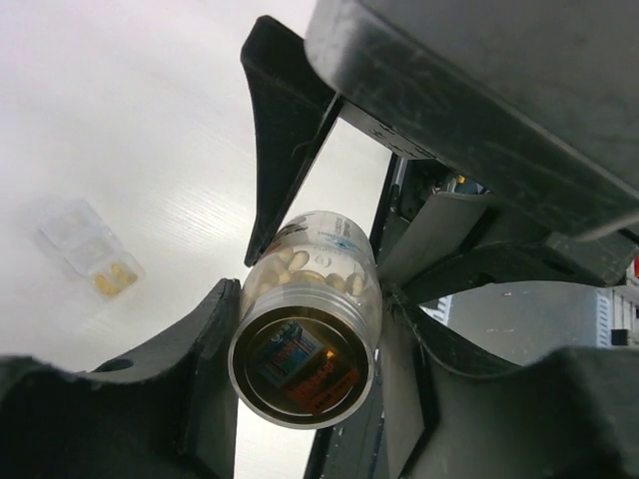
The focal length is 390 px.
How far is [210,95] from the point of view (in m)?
0.43

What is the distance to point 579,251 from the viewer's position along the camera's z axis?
8.9cm

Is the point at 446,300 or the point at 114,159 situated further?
the point at 446,300

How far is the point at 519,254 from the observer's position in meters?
0.10

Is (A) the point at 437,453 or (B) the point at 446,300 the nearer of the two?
(A) the point at 437,453

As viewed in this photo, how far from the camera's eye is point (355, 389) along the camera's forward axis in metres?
0.11

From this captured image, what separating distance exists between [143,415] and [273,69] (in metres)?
0.07

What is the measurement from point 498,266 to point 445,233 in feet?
0.09

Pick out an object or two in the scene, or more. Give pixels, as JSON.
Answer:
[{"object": "clear compartment box", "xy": [91, 259]}]

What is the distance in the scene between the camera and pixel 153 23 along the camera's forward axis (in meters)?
0.41

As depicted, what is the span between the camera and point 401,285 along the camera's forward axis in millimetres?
150

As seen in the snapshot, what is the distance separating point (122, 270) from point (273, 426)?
203 millimetres

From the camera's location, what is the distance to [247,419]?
368 mm

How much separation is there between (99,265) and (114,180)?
3.19 inches

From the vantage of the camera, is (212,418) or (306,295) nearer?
(212,418)

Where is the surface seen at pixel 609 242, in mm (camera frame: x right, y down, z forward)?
(66, 0, 88)

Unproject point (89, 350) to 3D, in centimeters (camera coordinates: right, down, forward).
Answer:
(-19.0, 9.0, 31.9)

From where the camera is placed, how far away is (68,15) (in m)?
0.37
